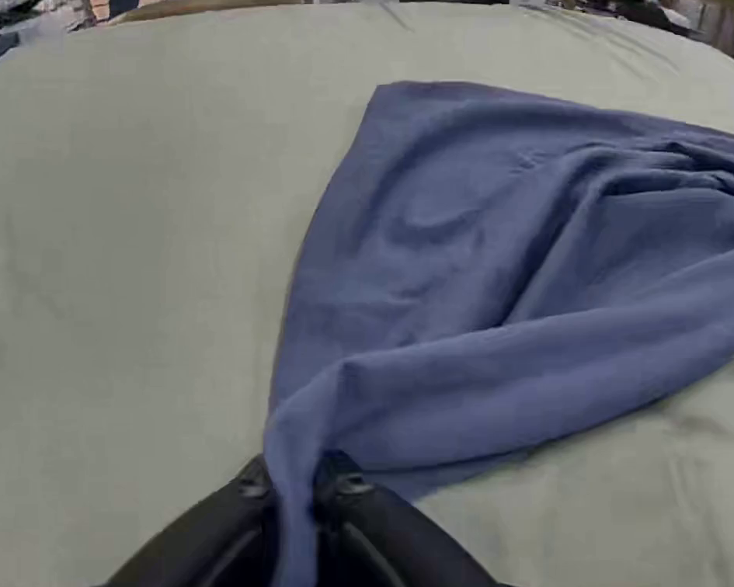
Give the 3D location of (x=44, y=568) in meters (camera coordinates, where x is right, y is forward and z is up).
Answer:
(-0.102, 0.103, -0.097)

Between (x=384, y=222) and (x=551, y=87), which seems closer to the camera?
(x=384, y=222)

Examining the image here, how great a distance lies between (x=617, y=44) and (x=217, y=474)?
2.678 ft

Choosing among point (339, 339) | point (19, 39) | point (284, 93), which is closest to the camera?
point (339, 339)

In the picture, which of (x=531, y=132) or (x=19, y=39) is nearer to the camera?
(x=531, y=132)

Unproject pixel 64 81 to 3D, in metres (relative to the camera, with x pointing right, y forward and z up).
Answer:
(-0.352, 0.397, 0.252)

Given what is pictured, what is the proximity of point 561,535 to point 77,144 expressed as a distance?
392 millimetres

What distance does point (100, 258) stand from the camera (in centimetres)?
20.3

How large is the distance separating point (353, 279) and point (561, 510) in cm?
12.8

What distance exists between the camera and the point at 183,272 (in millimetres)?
202

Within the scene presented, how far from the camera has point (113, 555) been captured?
0.370ft

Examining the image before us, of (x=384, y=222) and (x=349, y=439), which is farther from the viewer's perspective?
(x=384, y=222)

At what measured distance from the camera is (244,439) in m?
0.149

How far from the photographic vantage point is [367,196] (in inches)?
9.20

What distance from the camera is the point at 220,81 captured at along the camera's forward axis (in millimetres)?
377

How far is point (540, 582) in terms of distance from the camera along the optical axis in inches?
4.84

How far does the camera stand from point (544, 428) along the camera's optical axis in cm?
14.1

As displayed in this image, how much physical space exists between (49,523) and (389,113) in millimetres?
315

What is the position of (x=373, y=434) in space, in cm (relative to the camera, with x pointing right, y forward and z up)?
(0.3, 13.2, -4.3)

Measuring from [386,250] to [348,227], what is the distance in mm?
29

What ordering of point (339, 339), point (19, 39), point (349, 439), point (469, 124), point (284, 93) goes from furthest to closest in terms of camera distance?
point (19, 39) → point (284, 93) → point (469, 124) → point (339, 339) → point (349, 439)

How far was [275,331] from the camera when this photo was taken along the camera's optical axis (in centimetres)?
18.3

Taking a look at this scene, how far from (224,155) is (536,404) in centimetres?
24.3
